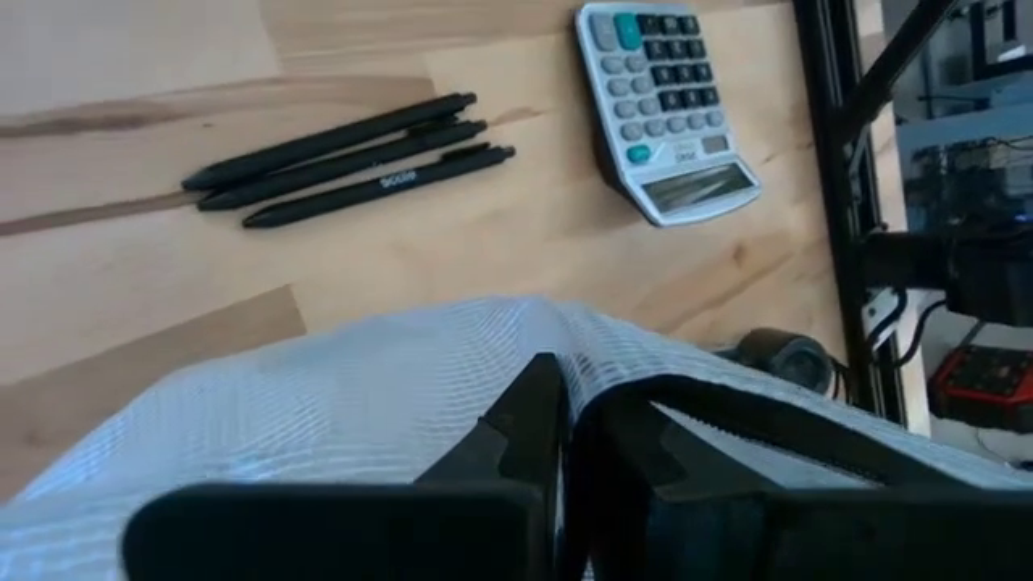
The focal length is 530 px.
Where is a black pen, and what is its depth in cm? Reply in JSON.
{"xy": [460, 162], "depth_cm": 27.4}
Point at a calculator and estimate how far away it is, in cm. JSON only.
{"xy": [669, 160], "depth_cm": 33.1}
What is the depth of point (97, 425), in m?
0.20
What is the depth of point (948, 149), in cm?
225.6
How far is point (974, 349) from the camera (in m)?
2.56
